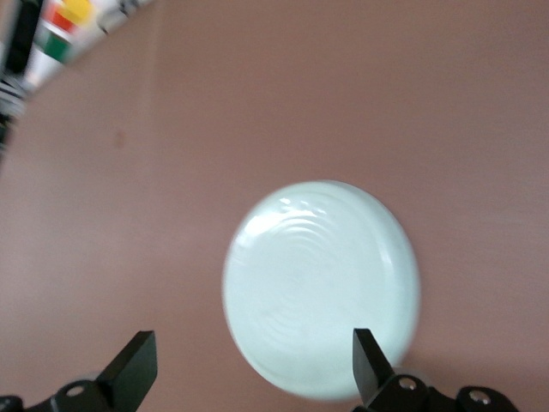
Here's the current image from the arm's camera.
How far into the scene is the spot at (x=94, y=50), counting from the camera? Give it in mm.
Approx. 706 millimeters
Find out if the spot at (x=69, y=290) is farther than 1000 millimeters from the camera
No
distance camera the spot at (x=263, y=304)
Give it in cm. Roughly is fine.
Approx. 29 centimeters
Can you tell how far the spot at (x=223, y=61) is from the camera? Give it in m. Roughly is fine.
Approx. 0.43 meters
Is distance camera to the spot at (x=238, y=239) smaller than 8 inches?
No
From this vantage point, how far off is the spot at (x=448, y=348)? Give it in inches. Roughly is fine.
Approx. 8 inches
